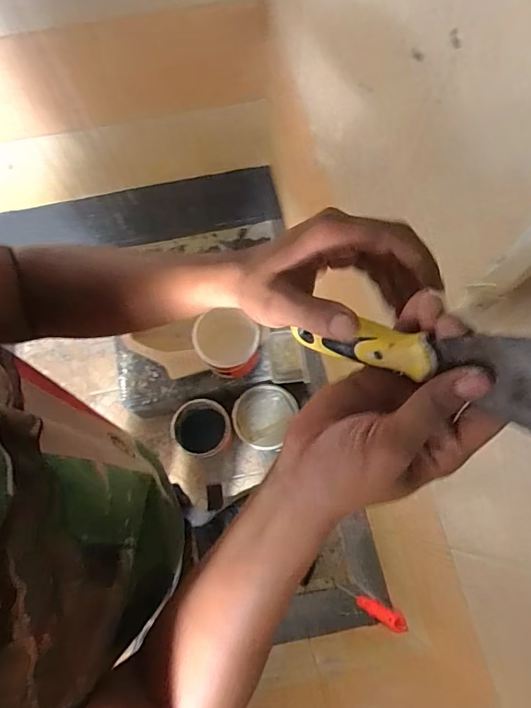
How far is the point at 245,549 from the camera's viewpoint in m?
0.311

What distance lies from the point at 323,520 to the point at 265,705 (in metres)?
0.622

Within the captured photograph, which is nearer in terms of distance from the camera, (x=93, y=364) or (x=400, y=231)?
(x=400, y=231)

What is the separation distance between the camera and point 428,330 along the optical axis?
0.257m

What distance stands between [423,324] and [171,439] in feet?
4.449

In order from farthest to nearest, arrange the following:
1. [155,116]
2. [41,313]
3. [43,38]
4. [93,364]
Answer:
1. [93,364]
2. [155,116]
3. [43,38]
4. [41,313]

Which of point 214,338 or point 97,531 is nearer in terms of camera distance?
point 97,531

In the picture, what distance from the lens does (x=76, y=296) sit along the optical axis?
0.438 meters

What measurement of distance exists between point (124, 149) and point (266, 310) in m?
1.167

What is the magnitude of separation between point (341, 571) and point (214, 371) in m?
0.763

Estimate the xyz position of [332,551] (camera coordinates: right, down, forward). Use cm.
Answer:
(21.7, 64.0, 146.8)

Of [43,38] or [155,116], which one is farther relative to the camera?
[155,116]

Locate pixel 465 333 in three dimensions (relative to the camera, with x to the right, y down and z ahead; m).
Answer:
(0.107, -0.011, 0.243)

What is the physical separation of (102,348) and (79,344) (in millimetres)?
91

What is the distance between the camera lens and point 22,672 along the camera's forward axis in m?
0.233

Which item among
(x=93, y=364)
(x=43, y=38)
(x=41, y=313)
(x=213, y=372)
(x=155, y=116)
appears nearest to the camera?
(x=41, y=313)

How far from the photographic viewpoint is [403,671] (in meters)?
0.734

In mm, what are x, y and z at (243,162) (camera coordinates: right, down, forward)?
(-67, -577, 1366)

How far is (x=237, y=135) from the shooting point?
4.167ft

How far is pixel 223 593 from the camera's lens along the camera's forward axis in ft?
1.049

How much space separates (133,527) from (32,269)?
9.93 inches

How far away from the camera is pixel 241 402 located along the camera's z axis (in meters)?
1.539

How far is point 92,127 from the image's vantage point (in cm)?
116.4
